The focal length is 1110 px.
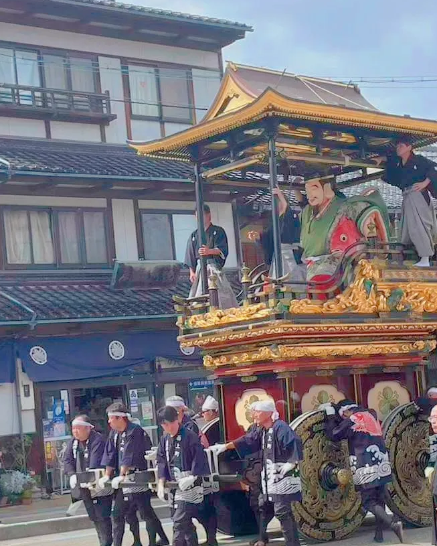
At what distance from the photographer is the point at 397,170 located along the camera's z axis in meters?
13.3

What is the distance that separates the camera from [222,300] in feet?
41.8

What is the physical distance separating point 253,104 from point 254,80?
131cm

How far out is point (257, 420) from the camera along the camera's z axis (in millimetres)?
10914

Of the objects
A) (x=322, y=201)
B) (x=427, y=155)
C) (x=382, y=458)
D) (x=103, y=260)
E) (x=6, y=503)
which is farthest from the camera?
(x=427, y=155)

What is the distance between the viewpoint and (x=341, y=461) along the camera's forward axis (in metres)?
11.4

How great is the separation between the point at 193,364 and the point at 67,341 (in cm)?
316

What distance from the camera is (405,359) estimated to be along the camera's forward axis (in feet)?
41.2

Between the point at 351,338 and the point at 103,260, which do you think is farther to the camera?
the point at 103,260

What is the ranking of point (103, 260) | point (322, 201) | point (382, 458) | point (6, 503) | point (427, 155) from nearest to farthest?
point (382, 458)
point (322, 201)
point (6, 503)
point (103, 260)
point (427, 155)

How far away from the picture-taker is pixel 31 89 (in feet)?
76.6

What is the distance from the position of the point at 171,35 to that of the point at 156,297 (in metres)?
6.52

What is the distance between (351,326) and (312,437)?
134cm

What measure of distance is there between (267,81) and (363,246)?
2.31 m

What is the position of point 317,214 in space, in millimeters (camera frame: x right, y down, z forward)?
(1181, -702, 13198)

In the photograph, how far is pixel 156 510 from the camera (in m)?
17.1

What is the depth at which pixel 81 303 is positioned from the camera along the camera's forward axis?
72.5 feet

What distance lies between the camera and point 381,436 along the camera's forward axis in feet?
36.9

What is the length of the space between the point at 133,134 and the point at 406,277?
45.2ft

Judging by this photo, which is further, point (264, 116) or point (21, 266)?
point (21, 266)

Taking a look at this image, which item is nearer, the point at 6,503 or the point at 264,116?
the point at 264,116

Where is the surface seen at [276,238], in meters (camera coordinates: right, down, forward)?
(0.63, -0.38, 12.19)

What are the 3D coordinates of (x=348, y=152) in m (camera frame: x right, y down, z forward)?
(1.57, -1.45, 13.31)
